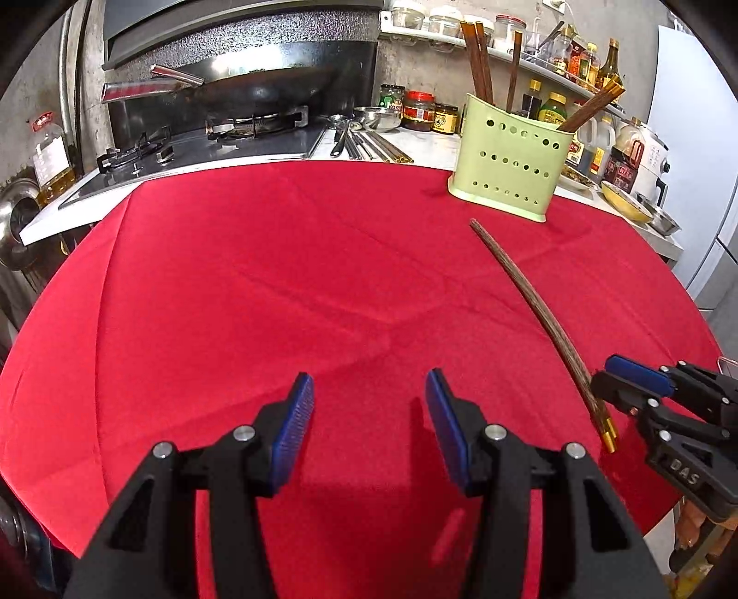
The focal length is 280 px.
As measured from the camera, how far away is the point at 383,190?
0.319 meters

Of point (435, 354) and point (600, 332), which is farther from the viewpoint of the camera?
point (600, 332)

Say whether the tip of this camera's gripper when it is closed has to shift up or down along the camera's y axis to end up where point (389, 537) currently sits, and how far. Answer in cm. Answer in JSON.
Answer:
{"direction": "down", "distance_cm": 6.6}

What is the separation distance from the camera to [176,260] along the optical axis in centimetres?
21.1

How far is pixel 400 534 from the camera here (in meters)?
0.097

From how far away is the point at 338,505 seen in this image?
0.347 ft

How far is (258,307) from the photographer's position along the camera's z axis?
0.181 metres

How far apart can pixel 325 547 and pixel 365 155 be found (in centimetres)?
49.5

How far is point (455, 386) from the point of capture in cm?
15.2

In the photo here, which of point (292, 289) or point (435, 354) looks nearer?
point (435, 354)

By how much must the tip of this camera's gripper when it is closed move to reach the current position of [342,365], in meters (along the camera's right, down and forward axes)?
(-0.014, -0.004, 0.026)

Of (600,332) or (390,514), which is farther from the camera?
(600,332)

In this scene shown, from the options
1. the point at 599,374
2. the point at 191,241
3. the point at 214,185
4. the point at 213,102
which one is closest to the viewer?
the point at 599,374

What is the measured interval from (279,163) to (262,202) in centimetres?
13.7

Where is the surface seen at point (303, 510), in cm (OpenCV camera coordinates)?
(-2.9, 9.0, 10.2)

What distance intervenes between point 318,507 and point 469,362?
11.8cm

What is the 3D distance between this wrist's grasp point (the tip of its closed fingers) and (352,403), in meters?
0.020

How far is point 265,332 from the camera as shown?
168mm

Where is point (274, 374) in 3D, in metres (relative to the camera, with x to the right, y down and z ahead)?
(-0.052, 0.036, 0.149)

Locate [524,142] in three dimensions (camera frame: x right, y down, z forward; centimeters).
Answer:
(18.2, -19.6, 25.1)

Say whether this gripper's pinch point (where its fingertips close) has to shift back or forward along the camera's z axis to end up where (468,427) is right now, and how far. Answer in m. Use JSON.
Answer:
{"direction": "back", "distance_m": 0.050}

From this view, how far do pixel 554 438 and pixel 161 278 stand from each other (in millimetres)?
310

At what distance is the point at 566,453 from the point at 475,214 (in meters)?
0.292

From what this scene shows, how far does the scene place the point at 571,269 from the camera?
0.811ft

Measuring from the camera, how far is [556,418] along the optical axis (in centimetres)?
13.7

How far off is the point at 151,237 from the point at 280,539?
0.301 m

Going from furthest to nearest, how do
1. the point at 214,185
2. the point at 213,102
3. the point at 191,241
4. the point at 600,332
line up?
the point at 213,102 > the point at 214,185 > the point at 191,241 > the point at 600,332
